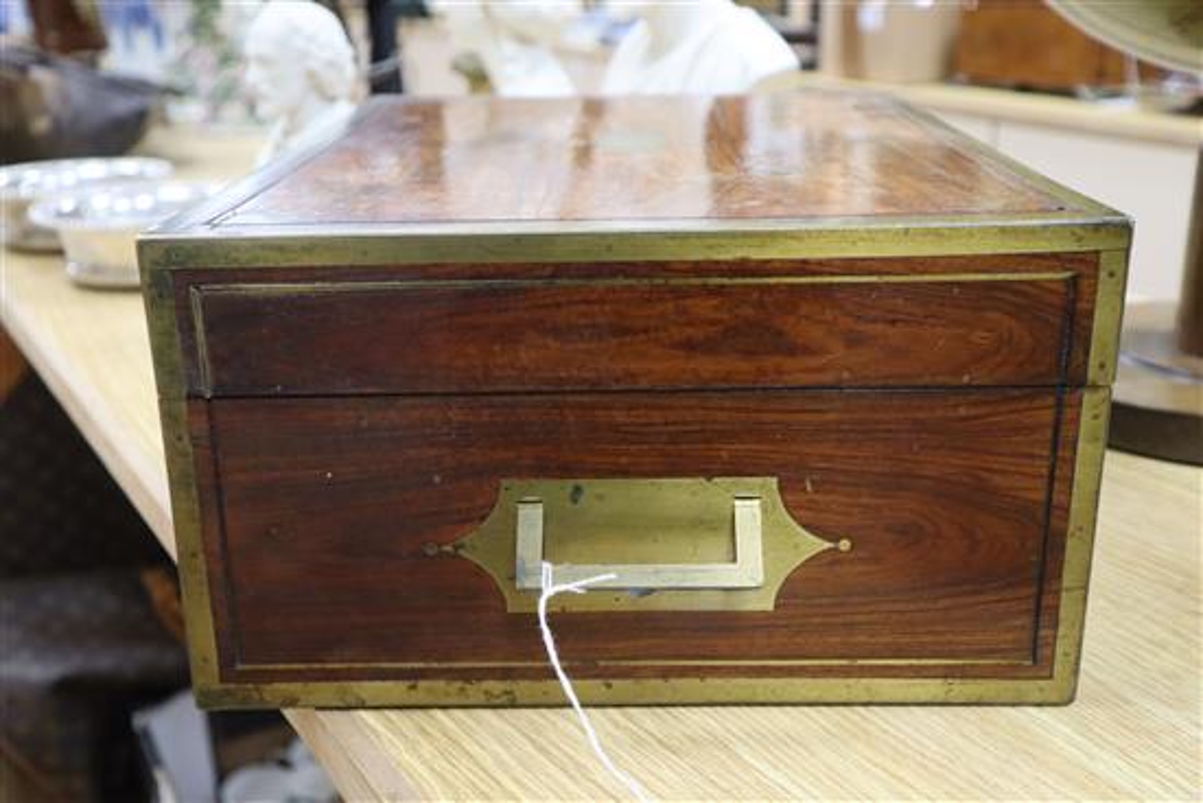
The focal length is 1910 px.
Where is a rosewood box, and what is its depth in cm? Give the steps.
Position in the image: (639, 408)
Edges: (167, 416), (1103, 399)
Size in the image = √((1103 - 167)² + (416 - 399)²) = 936 px
True size ≈ 25.3 cm
Distance = focal length · true size / size in the image = 1910 · 25.3 / 936 = 51.6 cm
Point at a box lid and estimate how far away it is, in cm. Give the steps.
Position in the image: (641, 176)
Edges: (162, 228), (1120, 215)
Size in the image = √((1120 - 162)² + (228 - 215)²) = 958 px
True size ≈ 28.8 cm
Distance = focal length · true size / size in the image = 1910 · 28.8 / 958 = 57.4 cm
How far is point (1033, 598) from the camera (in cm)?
52.2
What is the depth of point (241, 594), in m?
0.53
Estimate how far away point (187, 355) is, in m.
0.50
